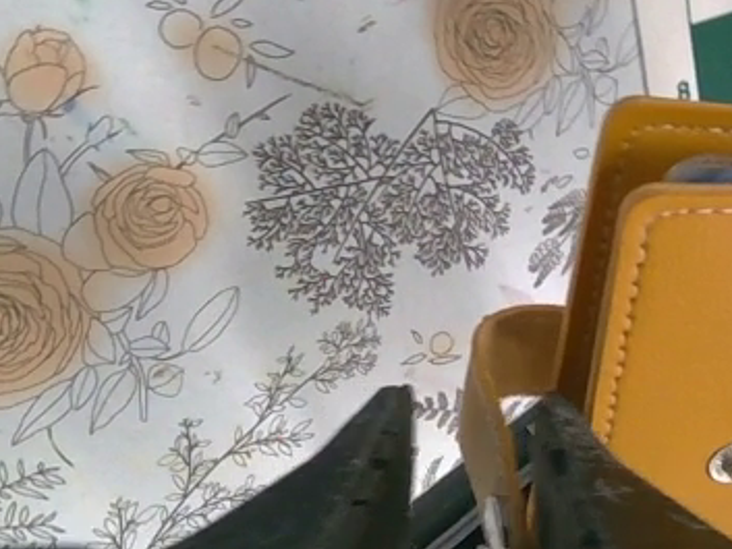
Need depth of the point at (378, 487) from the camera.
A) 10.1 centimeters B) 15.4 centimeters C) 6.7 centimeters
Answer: A
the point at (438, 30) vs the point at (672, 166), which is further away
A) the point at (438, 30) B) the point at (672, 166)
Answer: A
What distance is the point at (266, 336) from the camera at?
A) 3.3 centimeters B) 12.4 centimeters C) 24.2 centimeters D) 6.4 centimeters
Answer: C
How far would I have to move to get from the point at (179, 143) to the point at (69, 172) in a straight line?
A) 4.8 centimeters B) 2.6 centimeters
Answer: B
